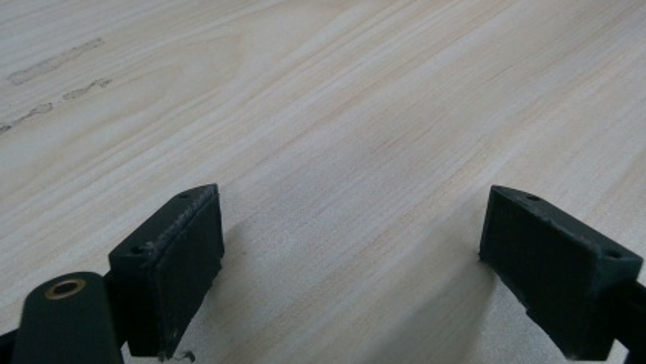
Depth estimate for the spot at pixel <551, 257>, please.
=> approximately 6.8 centimeters
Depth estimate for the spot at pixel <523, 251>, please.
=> approximately 7.6 centimeters
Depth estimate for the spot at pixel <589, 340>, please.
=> approximately 6.3 centimeters
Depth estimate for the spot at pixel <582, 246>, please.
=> approximately 6.1 centimeters
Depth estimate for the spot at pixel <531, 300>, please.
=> approximately 7.4 centimeters
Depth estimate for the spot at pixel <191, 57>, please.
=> approximately 15.5 centimeters
